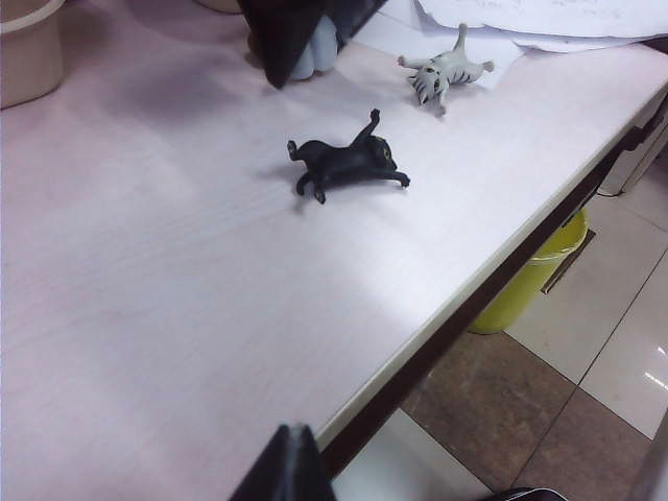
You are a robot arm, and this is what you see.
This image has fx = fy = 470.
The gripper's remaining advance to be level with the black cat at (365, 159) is 0.162 meters.
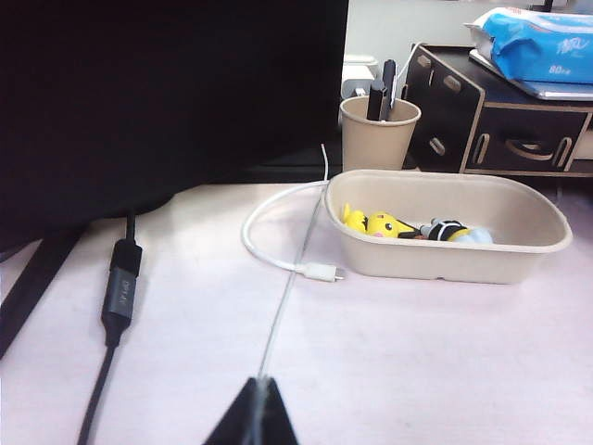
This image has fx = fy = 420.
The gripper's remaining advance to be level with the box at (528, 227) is 0.246 meters.
